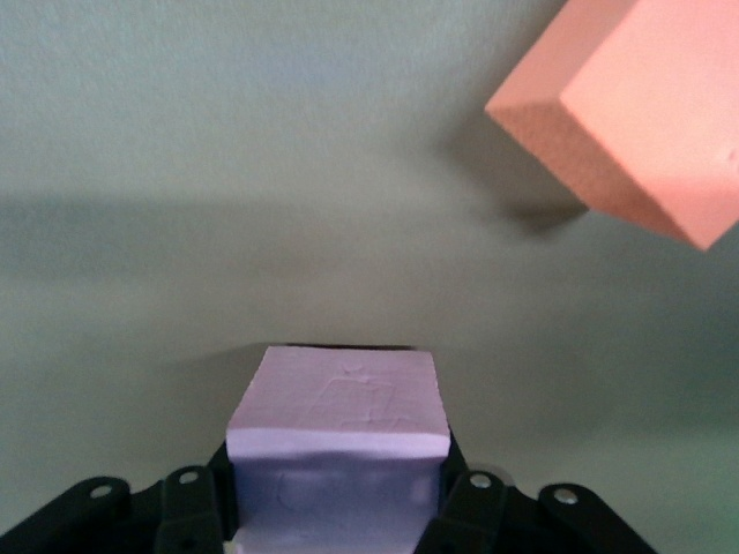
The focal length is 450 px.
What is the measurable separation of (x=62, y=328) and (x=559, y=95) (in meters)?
0.188

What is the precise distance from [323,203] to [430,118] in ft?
0.157

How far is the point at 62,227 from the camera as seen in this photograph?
0.525ft

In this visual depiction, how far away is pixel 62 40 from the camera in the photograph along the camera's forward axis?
0.141 m

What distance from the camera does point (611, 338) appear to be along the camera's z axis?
0.188 m

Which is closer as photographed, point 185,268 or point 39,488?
point 185,268

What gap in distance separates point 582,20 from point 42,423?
0.801 feet

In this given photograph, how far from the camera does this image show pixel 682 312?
0.186 metres

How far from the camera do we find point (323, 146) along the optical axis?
0.510ft

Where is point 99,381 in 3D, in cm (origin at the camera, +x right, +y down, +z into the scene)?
(-11.2, 4.1, 18.1)

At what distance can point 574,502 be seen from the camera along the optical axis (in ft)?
0.336

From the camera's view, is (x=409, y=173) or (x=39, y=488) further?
(x=39, y=488)

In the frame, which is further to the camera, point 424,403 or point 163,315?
point 163,315

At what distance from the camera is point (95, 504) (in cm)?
10.1

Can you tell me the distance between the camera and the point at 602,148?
0.351 ft

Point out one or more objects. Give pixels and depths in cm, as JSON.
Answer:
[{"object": "pale pink block", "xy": [337, 404], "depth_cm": 13.2}, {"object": "orange block", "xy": [629, 115], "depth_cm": 10.2}]

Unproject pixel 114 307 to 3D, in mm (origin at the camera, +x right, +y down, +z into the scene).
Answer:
(-99, 10, 171)

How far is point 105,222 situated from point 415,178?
113mm
